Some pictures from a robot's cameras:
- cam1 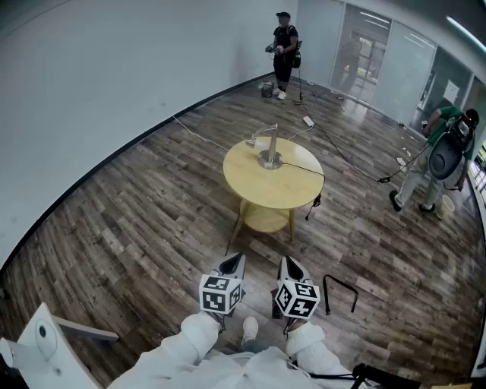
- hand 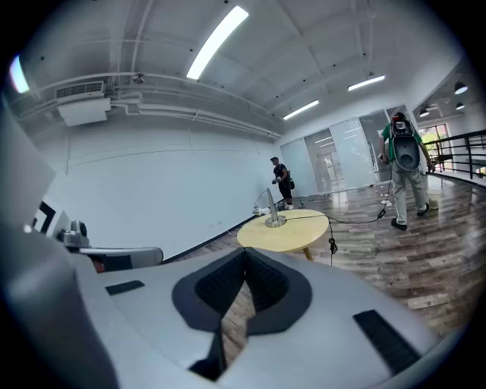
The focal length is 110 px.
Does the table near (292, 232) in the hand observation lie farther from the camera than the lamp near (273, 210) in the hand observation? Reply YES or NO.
NO.

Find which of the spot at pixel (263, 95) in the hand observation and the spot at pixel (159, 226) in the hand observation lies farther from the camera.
The spot at pixel (263, 95) in the hand observation.

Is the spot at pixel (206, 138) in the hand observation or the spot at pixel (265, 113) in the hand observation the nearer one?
The spot at pixel (206, 138) in the hand observation.

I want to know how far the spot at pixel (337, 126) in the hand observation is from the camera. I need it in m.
3.10 metres.

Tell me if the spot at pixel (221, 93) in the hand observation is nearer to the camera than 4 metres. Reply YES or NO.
YES.

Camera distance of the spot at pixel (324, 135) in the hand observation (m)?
3.54 metres.

